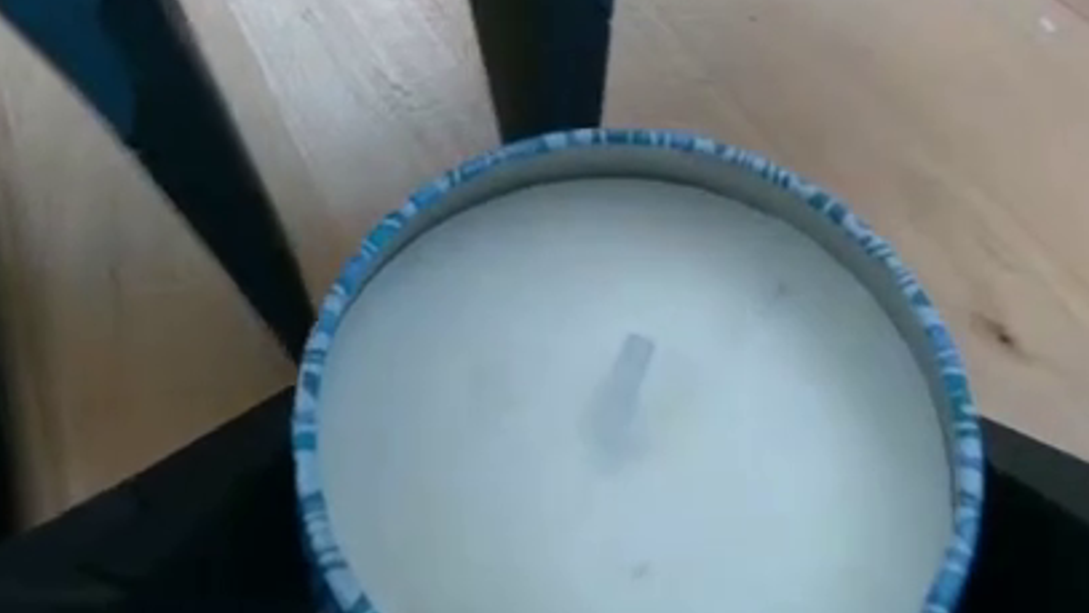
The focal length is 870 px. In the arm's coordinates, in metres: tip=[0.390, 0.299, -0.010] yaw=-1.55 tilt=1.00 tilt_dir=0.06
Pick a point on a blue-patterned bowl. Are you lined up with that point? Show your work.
Blue-patterned bowl: pixel (731, 164)
Where the gripper would land if lowered vertically: (613, 413)
Offset right in the image ≈ 0.013 m
Offset up in the image ≈ 0.015 m
Image right, in the arm's axes = (cos(yaw), sin(yaw)) = (cos(-1.55), sin(-1.55)) = (0.021, -1.000)
Image up, in the arm's axes = (-sin(yaw), cos(yaw)) = (1.000, 0.021)
Move = offset right × image right + offset up × image up = 0.013 × (0.021, -1.000) + 0.015 × (1.000, 0.021) = (0.015, -0.013) m
Target = tip + move = (0.390, 0.299) + (0.015, -0.013) = (0.405, 0.286) m
Length of the move = √(0.015² + (-0.013)²) = 0.01985 m
Lined up (within 0.02 m)? 0.01985 < 0.02, so yes
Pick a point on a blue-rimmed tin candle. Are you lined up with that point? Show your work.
Blue-rimmed tin candle: pixel (643, 456)
Where the gripper would land if lowered vertically: (613, 413)
Offset right in the image ≈ 0.002 m
Offset up in the image ≈ -0.017 m
Image right, in the arm's axes = (cos(yaw), sin(yaw)) = (cos(-1.55), sin(-1.55)) = (0.021, -1.000)
Image up, in the arm's axes = (-sin(yaw), cos(yaw)) = (1.000, 0.021)
Move = offset right × image right + offset up × image up = 0.002 × (0.021, -1.000) + (-0.017) × (1.000, 0.021) = (-0.017, -0.002) m
Target = tip + move = (0.390, 0.299) + (-0.017, -0.002) = (0.373, 0.297) m
Length of the move = √((-0.017)² + (-0.002)²) = 0.017 m
Lined up (within 0.02 m)? 0.017 < 0.02, so yes
